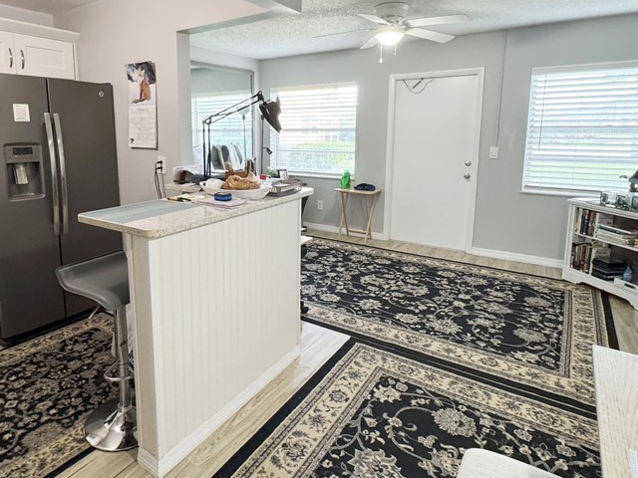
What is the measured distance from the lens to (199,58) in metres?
4.34

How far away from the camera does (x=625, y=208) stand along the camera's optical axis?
3.55 metres

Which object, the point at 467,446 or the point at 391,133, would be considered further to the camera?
the point at 391,133

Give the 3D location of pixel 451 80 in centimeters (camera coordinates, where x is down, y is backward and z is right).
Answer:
(-176, -442, 140)

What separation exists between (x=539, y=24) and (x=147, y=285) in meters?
4.26

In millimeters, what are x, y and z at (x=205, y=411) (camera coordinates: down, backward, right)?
(779, -1889, -539)

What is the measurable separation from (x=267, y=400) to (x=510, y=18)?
3719 mm

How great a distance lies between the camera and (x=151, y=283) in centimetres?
146

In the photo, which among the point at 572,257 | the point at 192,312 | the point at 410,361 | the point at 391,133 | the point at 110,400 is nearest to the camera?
the point at 192,312

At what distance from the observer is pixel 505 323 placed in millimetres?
3232

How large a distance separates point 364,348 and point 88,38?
3.06 meters

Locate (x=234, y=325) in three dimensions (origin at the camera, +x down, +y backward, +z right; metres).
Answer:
(0.41, -1.98, -0.43)

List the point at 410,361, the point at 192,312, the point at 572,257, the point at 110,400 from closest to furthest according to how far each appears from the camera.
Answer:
the point at 192,312 → the point at 110,400 → the point at 410,361 → the point at 572,257

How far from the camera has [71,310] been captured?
2.71 meters

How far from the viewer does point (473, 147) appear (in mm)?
4517

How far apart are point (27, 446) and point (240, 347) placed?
3.38 ft

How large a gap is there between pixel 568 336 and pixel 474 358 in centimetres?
82

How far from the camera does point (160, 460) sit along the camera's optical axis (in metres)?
1.68

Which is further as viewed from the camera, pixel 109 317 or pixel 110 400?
pixel 109 317

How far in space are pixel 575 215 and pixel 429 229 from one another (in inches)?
56.0

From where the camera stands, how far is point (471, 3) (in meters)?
3.14

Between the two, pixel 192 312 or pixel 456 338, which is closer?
pixel 192 312

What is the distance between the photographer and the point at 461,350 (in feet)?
9.25
